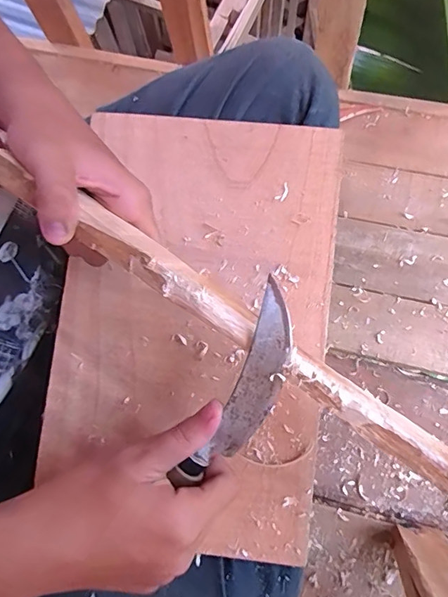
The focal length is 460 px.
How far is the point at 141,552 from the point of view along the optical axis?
236mm

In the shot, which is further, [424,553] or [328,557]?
[328,557]

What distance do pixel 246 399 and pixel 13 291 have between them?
0.756 ft

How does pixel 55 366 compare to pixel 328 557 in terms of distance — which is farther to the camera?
pixel 328 557

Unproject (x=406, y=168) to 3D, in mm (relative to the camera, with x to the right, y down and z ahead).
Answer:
(249, -178, 608)

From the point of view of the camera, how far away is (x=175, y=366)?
1.139 feet

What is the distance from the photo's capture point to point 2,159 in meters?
0.272

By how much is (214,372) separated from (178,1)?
1.634ft

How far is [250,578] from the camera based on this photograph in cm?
33.3

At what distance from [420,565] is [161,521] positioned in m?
0.305

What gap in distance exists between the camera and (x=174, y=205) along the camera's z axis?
1.202 feet

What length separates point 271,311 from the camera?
237 mm

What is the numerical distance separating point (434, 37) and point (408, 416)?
689 mm

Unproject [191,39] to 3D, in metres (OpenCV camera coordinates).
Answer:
(-0.042, -0.351, 0.636)

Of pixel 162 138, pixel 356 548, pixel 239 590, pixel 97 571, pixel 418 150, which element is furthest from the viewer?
pixel 418 150

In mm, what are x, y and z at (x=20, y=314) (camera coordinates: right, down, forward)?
(-163, 14, 386)

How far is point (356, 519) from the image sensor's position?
0.503m

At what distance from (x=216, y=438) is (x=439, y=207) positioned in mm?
483

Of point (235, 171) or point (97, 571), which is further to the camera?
point (235, 171)

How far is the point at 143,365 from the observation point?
350mm

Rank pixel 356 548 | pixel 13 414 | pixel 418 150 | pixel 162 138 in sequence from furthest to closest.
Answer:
pixel 418 150 → pixel 356 548 → pixel 13 414 → pixel 162 138

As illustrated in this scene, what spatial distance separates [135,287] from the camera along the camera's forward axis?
359 millimetres

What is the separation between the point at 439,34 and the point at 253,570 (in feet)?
2.901
